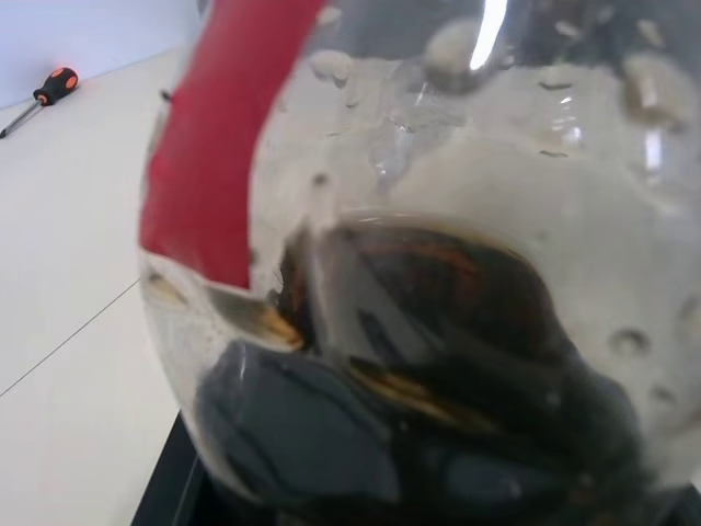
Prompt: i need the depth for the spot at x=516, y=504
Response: around 77mm

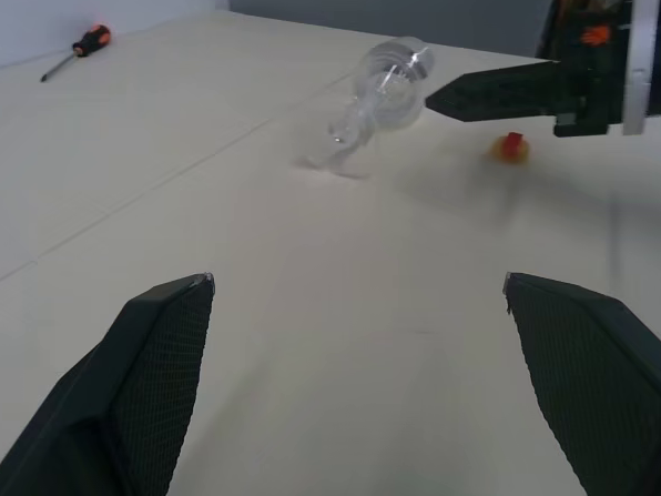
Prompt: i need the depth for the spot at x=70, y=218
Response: around 283mm

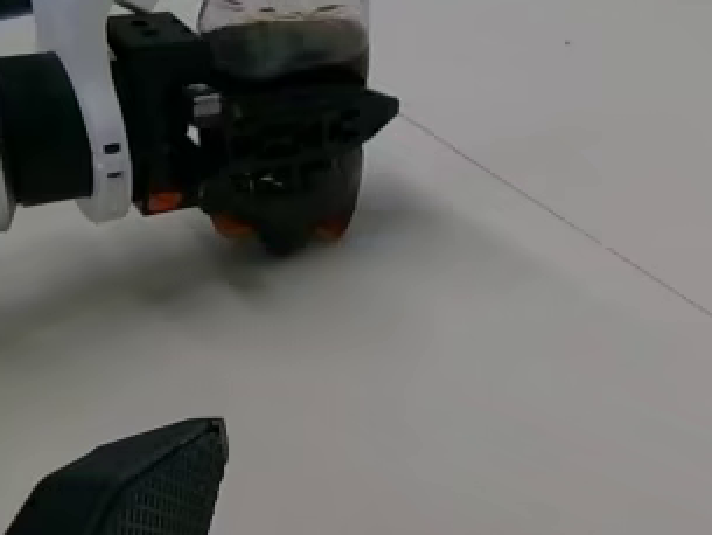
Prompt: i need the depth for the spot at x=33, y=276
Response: around 349mm

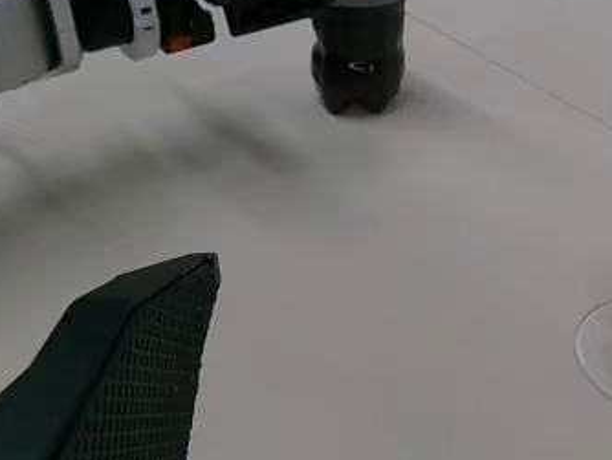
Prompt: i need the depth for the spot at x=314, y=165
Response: around 401mm

